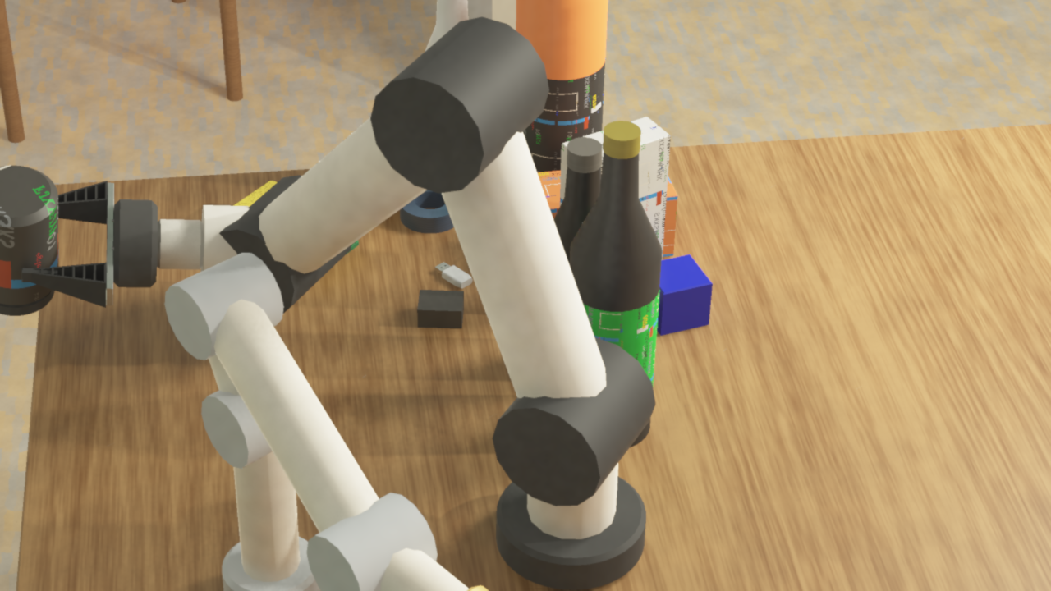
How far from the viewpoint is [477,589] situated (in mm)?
1338

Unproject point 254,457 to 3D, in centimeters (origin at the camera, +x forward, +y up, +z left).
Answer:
(151.3, -11.8, 19.7)

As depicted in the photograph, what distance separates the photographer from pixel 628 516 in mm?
1675

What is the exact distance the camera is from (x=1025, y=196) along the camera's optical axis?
212.7cm

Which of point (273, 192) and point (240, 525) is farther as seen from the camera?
point (273, 192)

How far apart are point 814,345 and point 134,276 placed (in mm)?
621

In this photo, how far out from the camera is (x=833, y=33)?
384.1cm

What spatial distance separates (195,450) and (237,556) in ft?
0.592

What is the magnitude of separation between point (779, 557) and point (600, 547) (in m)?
0.154

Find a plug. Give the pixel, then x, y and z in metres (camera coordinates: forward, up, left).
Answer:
(454,275), at (1.984, 0.019, 0.068)

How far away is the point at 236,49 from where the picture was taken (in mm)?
3553

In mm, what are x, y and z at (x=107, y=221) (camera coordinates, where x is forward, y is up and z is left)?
(1850, 66, 372)

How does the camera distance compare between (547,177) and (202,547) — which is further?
(547,177)

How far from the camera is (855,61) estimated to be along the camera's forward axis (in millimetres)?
3759

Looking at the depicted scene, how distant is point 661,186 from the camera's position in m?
1.912

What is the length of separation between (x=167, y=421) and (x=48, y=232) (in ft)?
0.634

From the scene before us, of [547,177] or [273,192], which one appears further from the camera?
[547,177]

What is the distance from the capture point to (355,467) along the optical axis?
139.9 cm
